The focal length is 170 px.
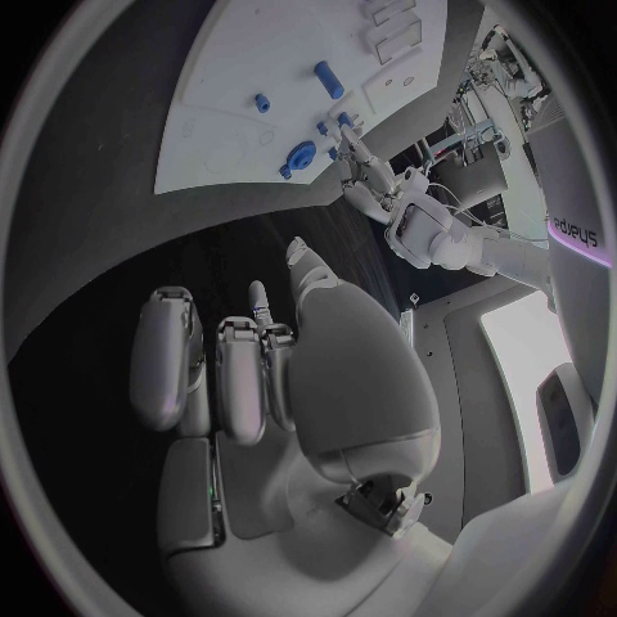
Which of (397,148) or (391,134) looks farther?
(397,148)

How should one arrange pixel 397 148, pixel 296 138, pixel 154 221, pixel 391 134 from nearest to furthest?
pixel 154 221 → pixel 296 138 → pixel 391 134 → pixel 397 148

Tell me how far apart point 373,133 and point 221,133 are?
0.378 m

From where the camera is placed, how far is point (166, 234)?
236mm

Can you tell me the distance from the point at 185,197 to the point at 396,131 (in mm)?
549

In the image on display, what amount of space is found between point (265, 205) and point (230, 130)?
0.858 feet

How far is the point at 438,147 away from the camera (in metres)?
0.833

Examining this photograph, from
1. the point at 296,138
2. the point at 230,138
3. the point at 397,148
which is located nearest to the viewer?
the point at 230,138

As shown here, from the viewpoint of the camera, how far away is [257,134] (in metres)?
0.183

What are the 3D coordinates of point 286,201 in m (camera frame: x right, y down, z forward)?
(-0.054, -0.250, 0.470)

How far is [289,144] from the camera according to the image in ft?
0.791

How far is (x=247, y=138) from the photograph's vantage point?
179mm

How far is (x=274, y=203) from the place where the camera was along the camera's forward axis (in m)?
0.434

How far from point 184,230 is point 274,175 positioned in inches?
7.70

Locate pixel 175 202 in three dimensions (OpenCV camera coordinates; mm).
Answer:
(-191, -125, 196)

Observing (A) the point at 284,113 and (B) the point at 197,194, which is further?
(B) the point at 197,194

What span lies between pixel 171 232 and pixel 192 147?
15.7 centimetres

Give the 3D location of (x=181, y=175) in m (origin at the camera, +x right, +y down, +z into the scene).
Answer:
(-0.154, -0.133, 0.160)

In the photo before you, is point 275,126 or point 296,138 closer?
point 275,126

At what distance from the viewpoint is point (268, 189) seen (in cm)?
35.0

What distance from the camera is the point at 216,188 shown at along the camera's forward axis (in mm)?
237

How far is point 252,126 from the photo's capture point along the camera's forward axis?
0.542ft

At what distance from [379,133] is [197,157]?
0.441m
